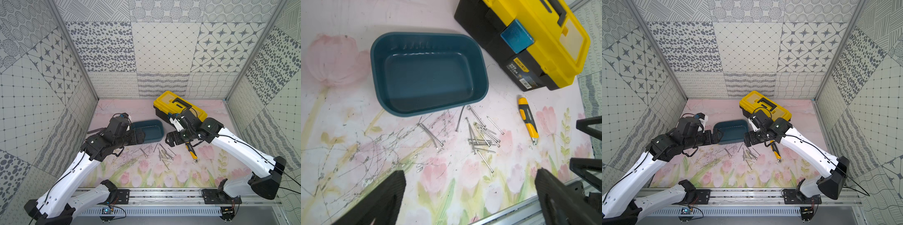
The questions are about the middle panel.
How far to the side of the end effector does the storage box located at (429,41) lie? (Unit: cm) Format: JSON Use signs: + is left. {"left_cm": 9.7}
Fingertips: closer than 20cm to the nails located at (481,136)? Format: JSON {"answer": false}
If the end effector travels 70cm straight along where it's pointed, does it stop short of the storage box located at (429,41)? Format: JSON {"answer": false}
